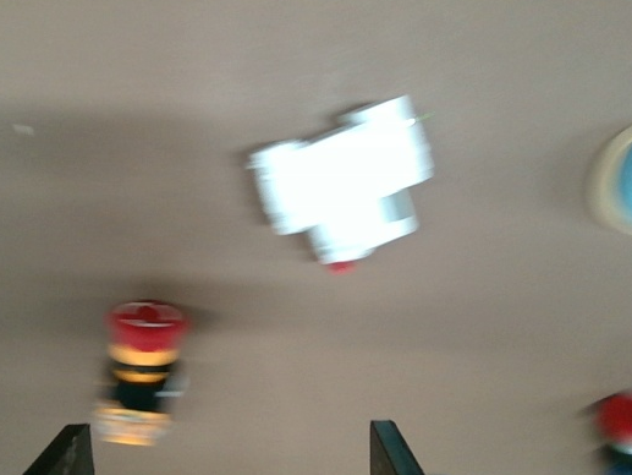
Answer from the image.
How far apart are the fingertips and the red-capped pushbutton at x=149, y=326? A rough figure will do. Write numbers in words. One hundred one millimetres.
